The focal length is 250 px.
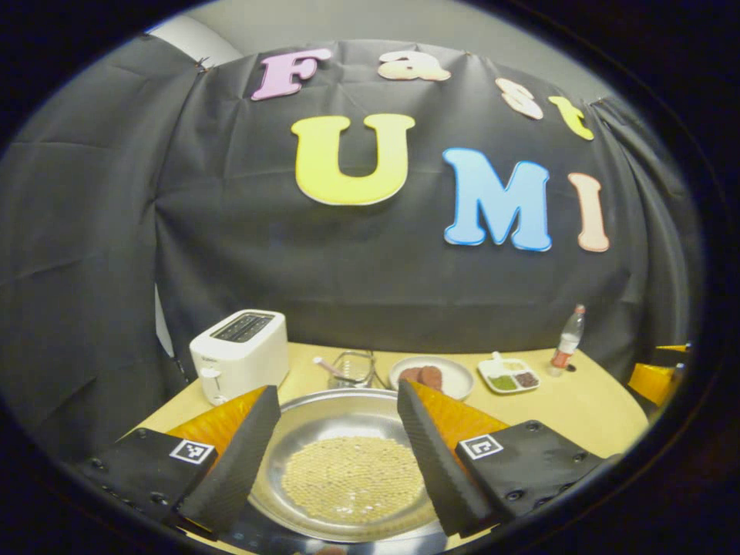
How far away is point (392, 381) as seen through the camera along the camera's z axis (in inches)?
19.45

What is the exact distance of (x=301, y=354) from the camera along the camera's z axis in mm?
592

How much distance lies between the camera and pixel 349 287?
25.21 inches

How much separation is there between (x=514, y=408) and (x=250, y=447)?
539 millimetres

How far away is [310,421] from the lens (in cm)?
29.6

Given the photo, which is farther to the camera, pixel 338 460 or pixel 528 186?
pixel 528 186

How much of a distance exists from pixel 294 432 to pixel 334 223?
53.0 cm

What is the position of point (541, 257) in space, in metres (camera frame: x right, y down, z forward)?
(0.524, -0.068, 0.613)

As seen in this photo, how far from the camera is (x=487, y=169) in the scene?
0.591m

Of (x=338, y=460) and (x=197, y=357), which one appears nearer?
(x=338, y=460)

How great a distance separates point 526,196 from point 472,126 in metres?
0.284

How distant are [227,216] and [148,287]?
37.9 centimetres

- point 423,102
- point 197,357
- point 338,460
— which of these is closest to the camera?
point 338,460

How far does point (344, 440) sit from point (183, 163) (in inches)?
37.87

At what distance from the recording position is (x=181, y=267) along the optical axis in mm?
612

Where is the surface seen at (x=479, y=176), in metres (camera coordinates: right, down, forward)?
(0.318, -0.318, 0.594)

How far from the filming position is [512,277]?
623 millimetres

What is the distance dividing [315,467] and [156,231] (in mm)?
877

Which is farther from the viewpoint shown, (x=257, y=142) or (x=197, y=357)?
(x=257, y=142)

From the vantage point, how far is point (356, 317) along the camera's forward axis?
0.654m

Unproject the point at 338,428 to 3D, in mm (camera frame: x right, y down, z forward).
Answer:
(-37, 256, 304)

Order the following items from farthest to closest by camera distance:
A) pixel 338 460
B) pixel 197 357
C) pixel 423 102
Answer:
pixel 423 102 > pixel 197 357 > pixel 338 460

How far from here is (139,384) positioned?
17.32 inches
